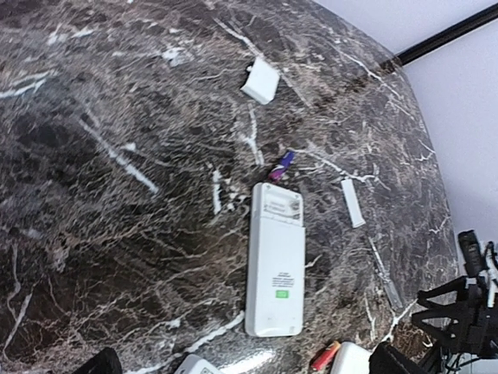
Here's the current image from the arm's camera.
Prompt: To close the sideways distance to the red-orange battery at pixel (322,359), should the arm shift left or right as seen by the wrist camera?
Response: Right

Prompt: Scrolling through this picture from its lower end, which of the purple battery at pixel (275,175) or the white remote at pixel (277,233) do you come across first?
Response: The white remote

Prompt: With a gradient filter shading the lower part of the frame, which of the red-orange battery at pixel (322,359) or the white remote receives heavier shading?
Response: The red-orange battery

